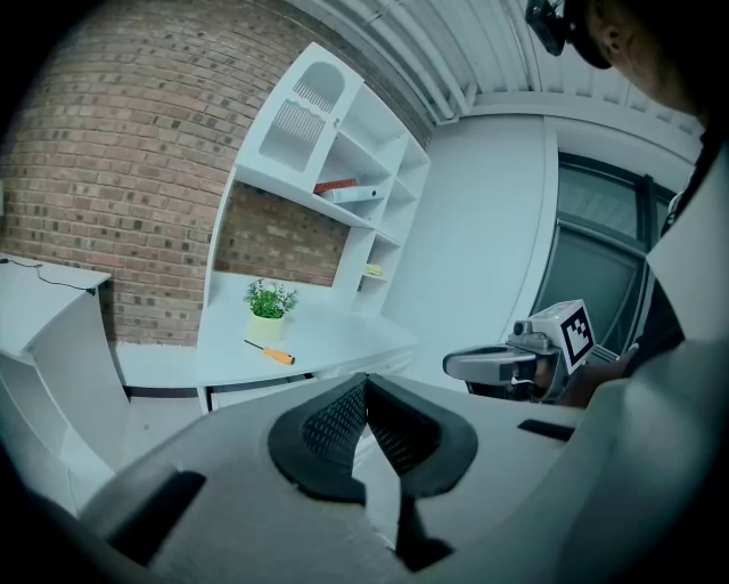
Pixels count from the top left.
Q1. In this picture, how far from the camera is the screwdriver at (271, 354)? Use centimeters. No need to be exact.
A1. Close to 43 cm.

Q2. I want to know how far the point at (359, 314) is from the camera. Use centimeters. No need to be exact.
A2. Depth: 106 cm.

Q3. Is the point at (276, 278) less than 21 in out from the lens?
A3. No.

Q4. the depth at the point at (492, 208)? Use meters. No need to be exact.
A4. I'd say 0.98 m.

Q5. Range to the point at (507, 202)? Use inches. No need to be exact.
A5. Its depth is about 36 in.

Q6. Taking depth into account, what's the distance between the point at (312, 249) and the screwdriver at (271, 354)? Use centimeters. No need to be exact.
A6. They're about 75 cm apart.

